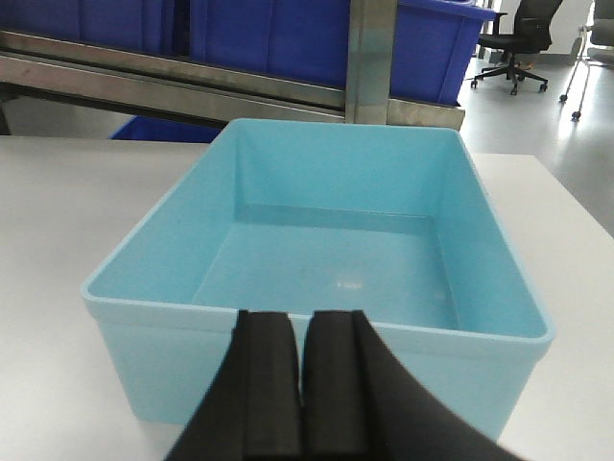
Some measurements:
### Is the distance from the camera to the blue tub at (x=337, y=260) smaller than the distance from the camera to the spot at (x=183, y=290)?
No.

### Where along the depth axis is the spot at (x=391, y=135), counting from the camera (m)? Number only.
0.503

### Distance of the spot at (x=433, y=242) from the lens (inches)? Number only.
19.2

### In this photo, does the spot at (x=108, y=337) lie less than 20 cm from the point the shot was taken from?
No.

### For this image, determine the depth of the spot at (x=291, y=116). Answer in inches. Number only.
27.1

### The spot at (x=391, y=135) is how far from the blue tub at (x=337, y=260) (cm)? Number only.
15.0

